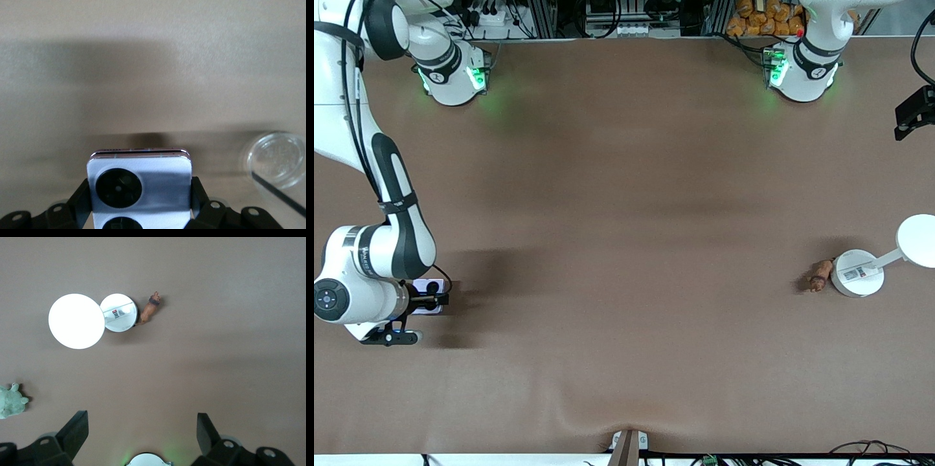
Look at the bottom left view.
1. I'd like the distance from the camera to the lion statue @ (150, 309).
Options: 89.6 cm | 54.7 cm
54.7 cm
2. What distance is there between point (29, 398) and the lion statue @ (150, 309)?
Options: 55.0 cm | 94.1 cm
55.0 cm
3. What's the z-distance of point (262, 394) from the camera?
Options: 65.1 cm | 40.0 cm | 24.5 cm
65.1 cm
4. Could you tell me how far apart point (190, 254) and point (221, 411) really are?
Options: 28.4 cm | 54.3 cm
54.3 cm
5. Looking at this photo, what's the depth of point (37, 250)?
Options: 36.9 cm | 56.9 cm
56.9 cm
6. Need the camera-distance difference: point (221, 411) minus point (190, 254).
Options: 10.2 cm | 6.7 cm | 15.5 cm
10.2 cm
